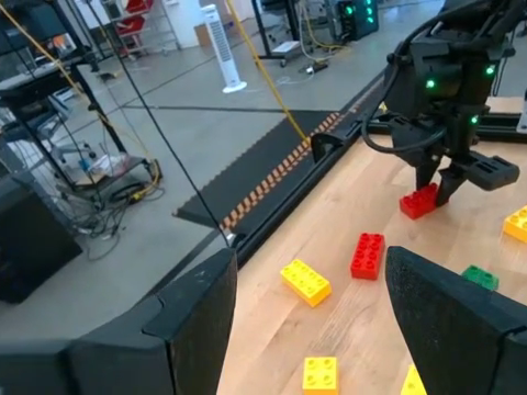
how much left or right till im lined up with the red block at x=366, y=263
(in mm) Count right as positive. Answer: 90
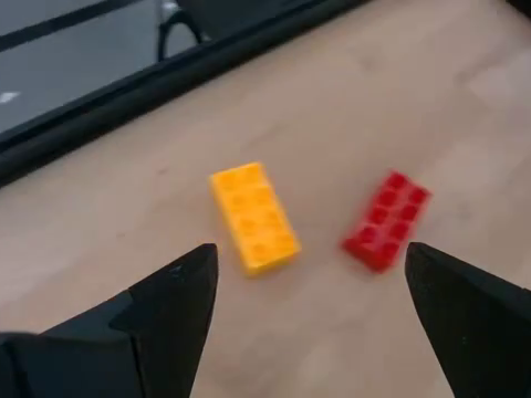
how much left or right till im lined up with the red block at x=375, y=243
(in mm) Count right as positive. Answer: 49
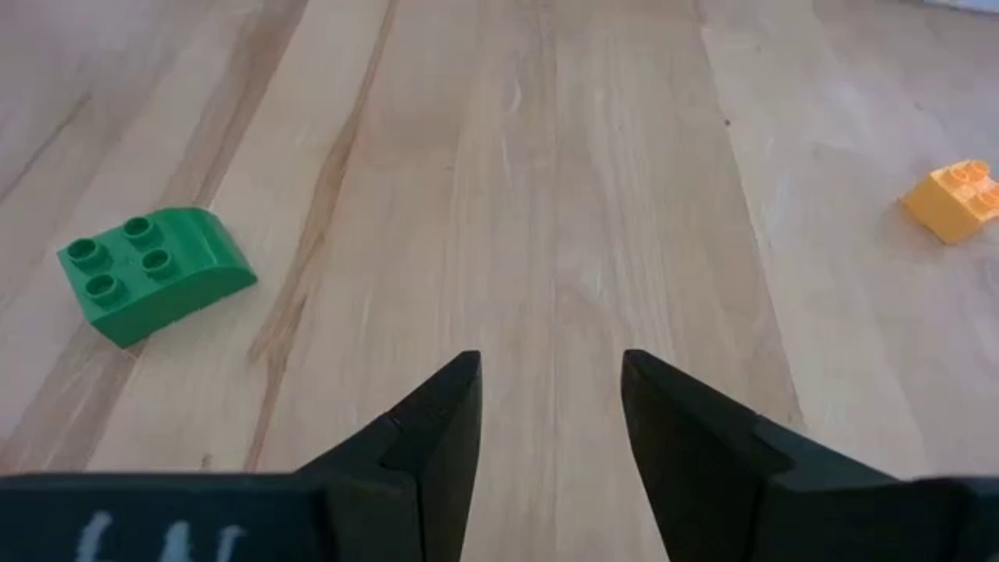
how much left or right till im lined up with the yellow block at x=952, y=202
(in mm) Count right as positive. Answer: 190
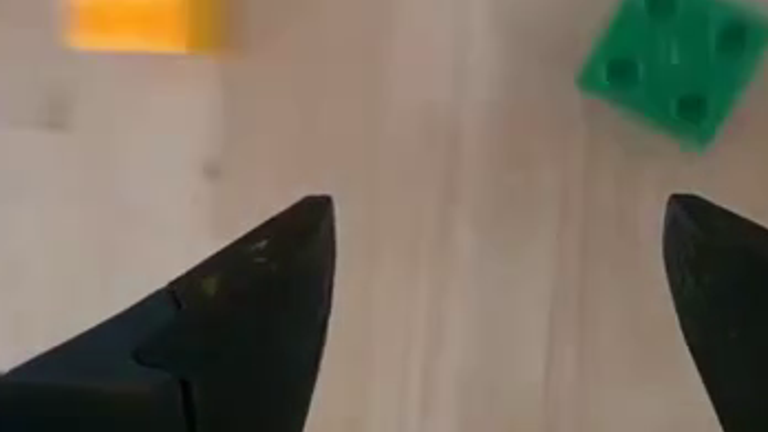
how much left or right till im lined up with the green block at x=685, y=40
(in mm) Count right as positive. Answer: 47
